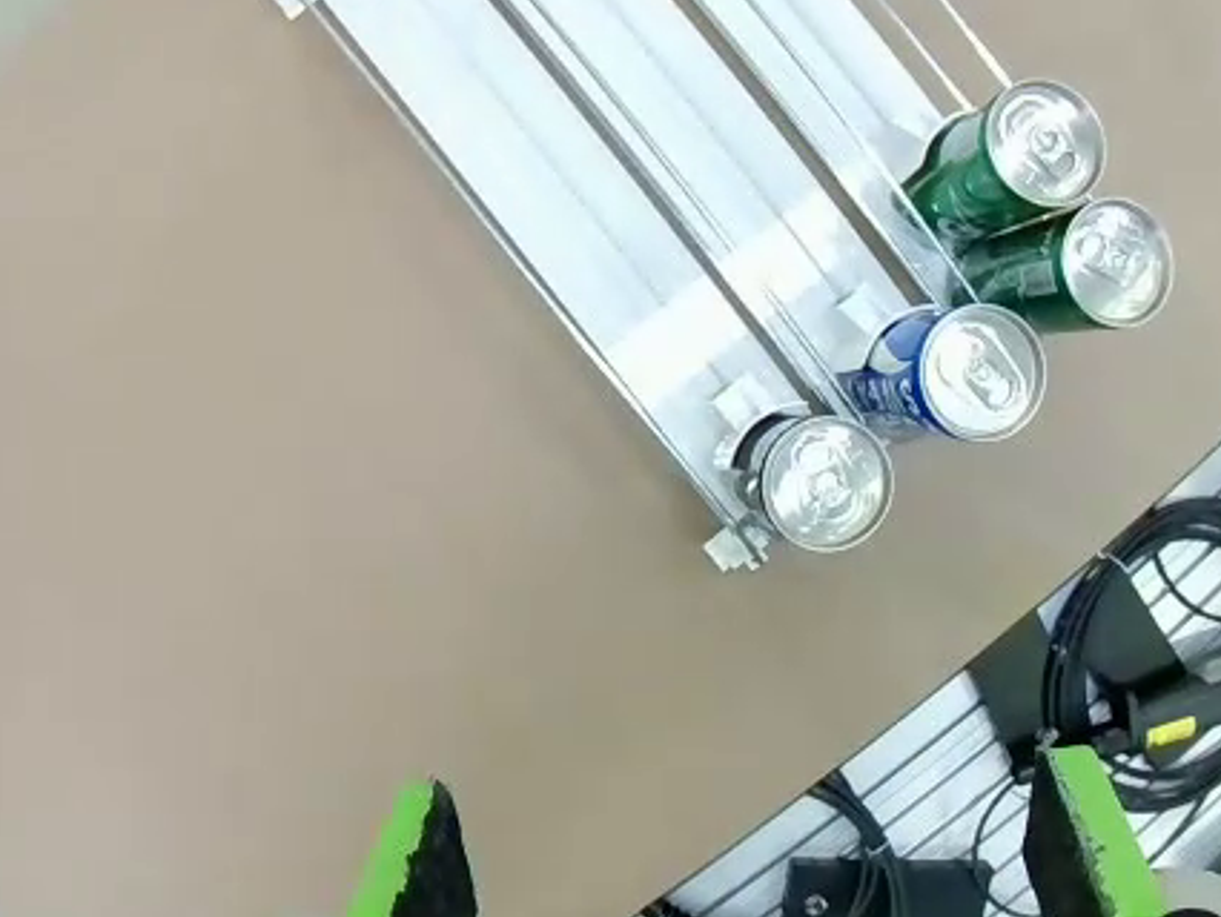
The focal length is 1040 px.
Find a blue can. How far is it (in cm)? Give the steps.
Location: (944, 371)
Edges: (942, 310), (942, 434)
Size in the image = 434 - 310 = 124 px
Actual size ≈ 4.6 cm
Depth = focal length * actual size / size in the image = 1040 * 4.6 / 124 = 38.6 cm
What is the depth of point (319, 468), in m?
0.50
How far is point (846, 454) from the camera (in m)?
0.39
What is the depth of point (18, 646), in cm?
49.2
